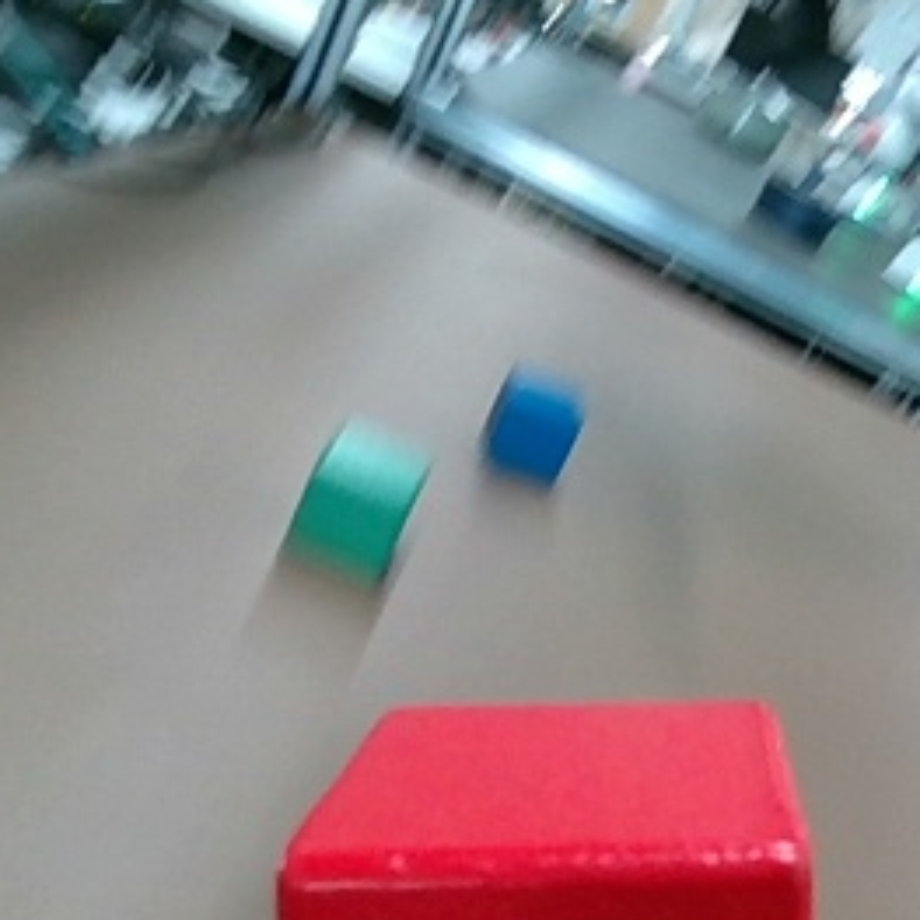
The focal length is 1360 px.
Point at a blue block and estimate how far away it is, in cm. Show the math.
Location: (536, 421)
Endpoints: (514, 474), (551, 380)
Size in pixels = sqrt((551 - 514)^2 + (474 - 380)^2) = 101 px
Real size ≈ 6.7 cm
Depth = focal length * real size / size in pixels = 1360 * 6.7 / 101 = 90.2 cm
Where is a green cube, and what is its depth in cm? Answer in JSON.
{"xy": [365, 491], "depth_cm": 66.1}
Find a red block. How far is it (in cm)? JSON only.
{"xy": [543, 904], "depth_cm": 11.3}
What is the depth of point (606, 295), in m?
1.578
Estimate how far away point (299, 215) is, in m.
1.251
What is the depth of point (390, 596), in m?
0.679
